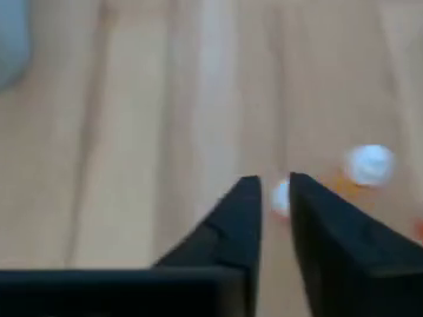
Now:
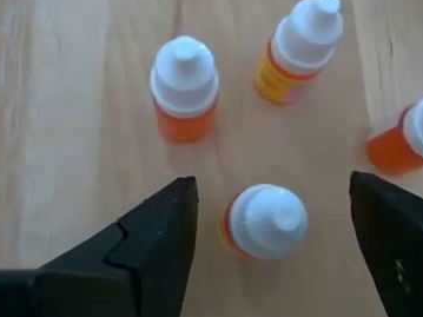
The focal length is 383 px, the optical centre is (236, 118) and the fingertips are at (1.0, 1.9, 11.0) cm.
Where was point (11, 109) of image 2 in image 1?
[184, 190]
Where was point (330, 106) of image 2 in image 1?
[390, 203]
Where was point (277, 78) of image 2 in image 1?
[350, 188]
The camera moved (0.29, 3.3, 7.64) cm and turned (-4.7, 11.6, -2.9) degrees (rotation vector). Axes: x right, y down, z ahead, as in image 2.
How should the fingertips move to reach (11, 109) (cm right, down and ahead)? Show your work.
Same point in image 1: (184, 190)
Lens distortion: small
With the camera's turn undone = (184, 190) rotated by (4.7, -11.6, 2.9) degrees = (100, 156)
Shift in x = 100 − 11 = 89 px
Pixels from centre = 100 − 236 = -136 px
Depth = (focal length × move right − pixels from centre × move ahead) ÷ shift = (383 × 0.29 − (-136) × 7.64) ÷ 89 = (111.07 − (-1039.04)) ÷ 89 = 1150.11 ÷ 89 = 12.9 cm
Right of the camera = (x − centre x) × depth ÷ focal length = (11 − 236) × 12.9 ÷ 383 = -7.6 cm
Down from the camera = (y − centre y) × depth ÷ focal length = (109 − 118) × 12.9 ÷ 383 = -0.3 cm
From the fingertips = (right, down, depth) − fingertips = (-7.6, -0.3, 12.9) − (1.0, 1.9, 11.0) = (-8.6, -2.2, 1.9) cm
Between the fingers? no
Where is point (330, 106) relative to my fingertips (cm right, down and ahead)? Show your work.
Same point in image 1: (390, 203)
Lens distortion: small
With the camera's turn undone = (390, 203) rotated by (4.7, -11.6, 2.9) degrees = (301, 172)
Shift in y = 172 − 106 = 66 px
Pixels from centre = 172 − 118 = 54 px
Depth = (focal length × move down − pixels from centre × move ahead) ÷ shift = (383 × 3.3 − 54 × 7.64) ÷ 66 = (1263.9 − 412.56) ÷ 66 = 851.34 ÷ 66 = 12.9 cm
Right of the camera = (x − centre x) × depth ÷ focal length = (330 − 236) × 12.9 ÷ 383 = 3.2 cm
Down from the camera = (y − centre y) × depth ÷ focal length = (106 − 118) × 12.9 ÷ 383 = -0.4 cm
From the fingertips = (right, down, depth) − fingertips = (3.2, -0.4, 12.9) − (1.0, 1.9, 11.0) = (2.2, -2.3, 1.9) cm
Between the fingers? no
